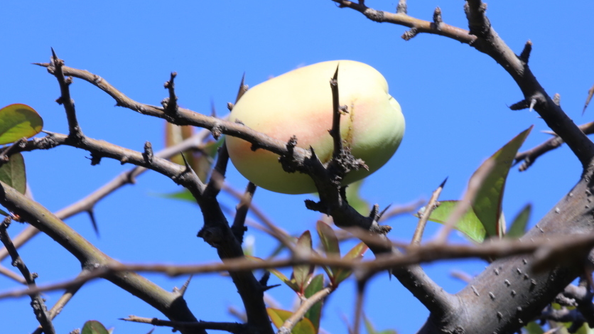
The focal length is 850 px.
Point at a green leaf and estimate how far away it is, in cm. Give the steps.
Position in the image: (497, 185)
Edge pixels: (487, 236), (530, 127)
Apparent size = √((530 − 487)² + (236 − 127)²) = 117 px
True size ≈ 5.0 cm
Distance = focal length × true size ÷ apparent size = 850 × 5.0 ÷ 117 = 36.3 cm
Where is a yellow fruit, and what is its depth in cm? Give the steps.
Position in the image: (315, 121)
Edge pixels: (227, 143), (396, 102)
Apparent size = √((396 − 227)² + (143 − 102)²) = 174 px
True size ≈ 6.6 cm
Distance = focal length × true size ÷ apparent size = 850 × 6.6 ÷ 174 = 32.2 cm
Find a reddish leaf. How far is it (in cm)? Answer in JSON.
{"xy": [13, 124], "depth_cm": 31.4}
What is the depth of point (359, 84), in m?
0.323
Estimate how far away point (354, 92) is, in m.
0.321
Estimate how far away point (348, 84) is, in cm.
32.2
